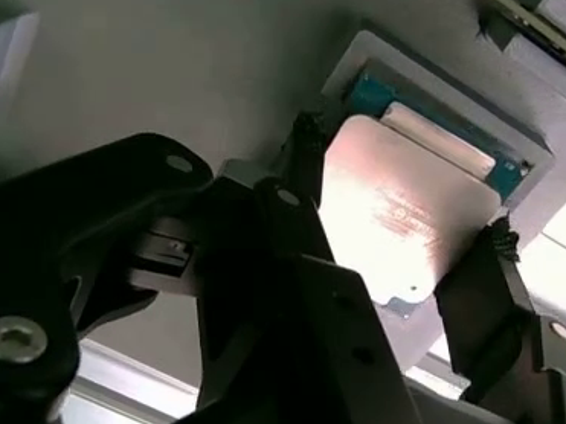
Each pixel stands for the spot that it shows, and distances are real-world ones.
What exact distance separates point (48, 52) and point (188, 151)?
0.069 m

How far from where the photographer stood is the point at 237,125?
0.534ft

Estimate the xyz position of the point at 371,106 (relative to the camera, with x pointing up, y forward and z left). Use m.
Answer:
(0.024, 0.137, -0.020)

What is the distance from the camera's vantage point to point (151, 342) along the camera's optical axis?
0.204m

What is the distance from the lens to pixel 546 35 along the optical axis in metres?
0.118

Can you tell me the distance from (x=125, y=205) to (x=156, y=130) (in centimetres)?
7.5

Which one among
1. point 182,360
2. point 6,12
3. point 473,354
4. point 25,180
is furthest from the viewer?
point 182,360

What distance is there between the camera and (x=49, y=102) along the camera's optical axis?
0.548ft

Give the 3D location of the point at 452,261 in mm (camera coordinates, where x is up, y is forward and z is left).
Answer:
(-12, 147, -42)

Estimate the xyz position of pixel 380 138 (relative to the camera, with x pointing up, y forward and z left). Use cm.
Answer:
(1.6, 13.4, -2.2)

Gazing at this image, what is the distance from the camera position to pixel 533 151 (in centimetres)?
14.3

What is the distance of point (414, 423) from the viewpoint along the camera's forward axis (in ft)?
0.228

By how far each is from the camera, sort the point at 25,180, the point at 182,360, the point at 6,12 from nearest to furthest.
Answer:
the point at 25,180
the point at 6,12
the point at 182,360

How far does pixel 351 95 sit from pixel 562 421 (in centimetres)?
8.3

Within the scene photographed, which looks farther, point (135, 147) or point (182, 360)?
point (182, 360)

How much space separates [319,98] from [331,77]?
0.016 meters

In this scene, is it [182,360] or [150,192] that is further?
[182,360]

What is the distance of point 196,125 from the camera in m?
0.164

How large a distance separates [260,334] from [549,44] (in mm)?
85

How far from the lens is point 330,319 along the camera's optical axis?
8.0 centimetres

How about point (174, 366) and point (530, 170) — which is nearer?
point (530, 170)

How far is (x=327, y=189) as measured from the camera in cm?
14.2
